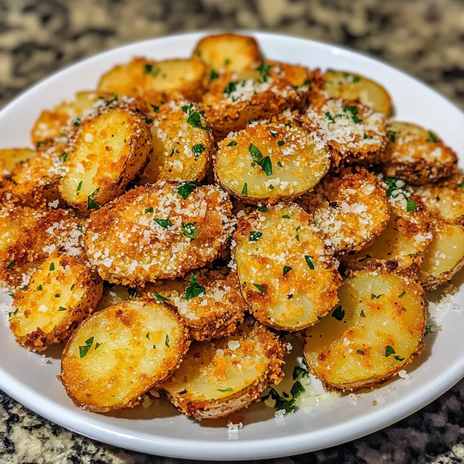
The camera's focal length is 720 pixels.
camera to pixel (24, 241) distance pls
Tell me briefly. Answer: The distance from the camera to pixel (24, 241) is 322 millimeters.
the camera and the crispy potato half at (159, 232) less than 500 millimeters apart? Answer: Yes
Say the depth of pixel (22, 216). Tell me briefly. Answer: In this image, the depth of pixel (22, 216) is roughly 329 millimeters.
Give me the range from the camera to pixel (126, 217). Tell me briefly. Answer: Pixel (126, 217) is at a depth of 306 millimeters.
Measure the straight-line distance from pixel (24, 241) to the crispy potato half at (159, 232). Tell me briefly. Answer: The crispy potato half at (159, 232) lies at a distance from pixel (24, 241) of about 67 millimeters.
